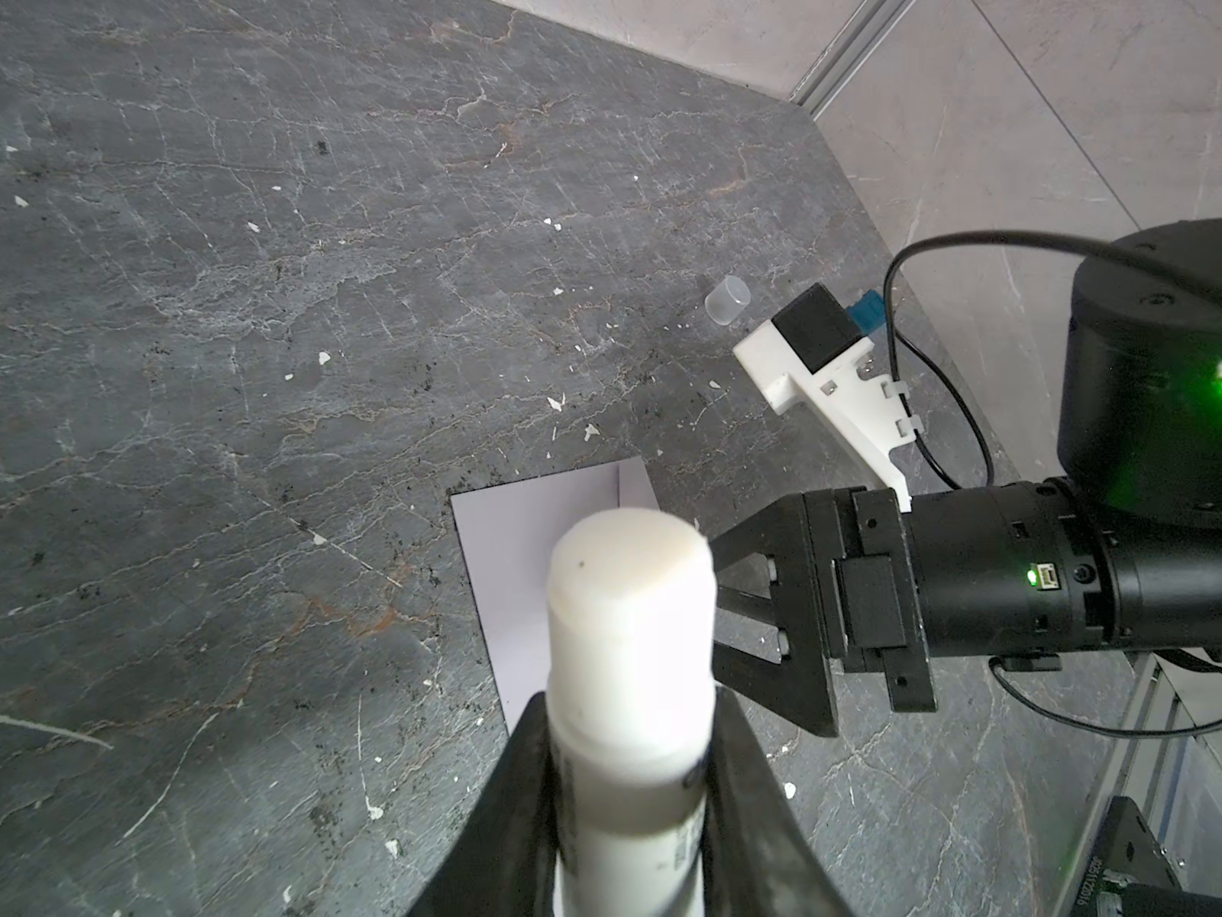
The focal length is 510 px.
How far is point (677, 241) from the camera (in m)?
0.406
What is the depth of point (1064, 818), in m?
0.364
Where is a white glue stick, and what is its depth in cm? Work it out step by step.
Location: (631, 578)
Edge pixels: (547, 712), (712, 712)
Size in the image = 712 - 547 = 165 px
Physical size ≈ 2.2 cm
Distance from the camera = focal length * physical size / size in the image = 510 * 2.2 / 165 = 6.8 cm
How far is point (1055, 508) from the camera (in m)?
0.172
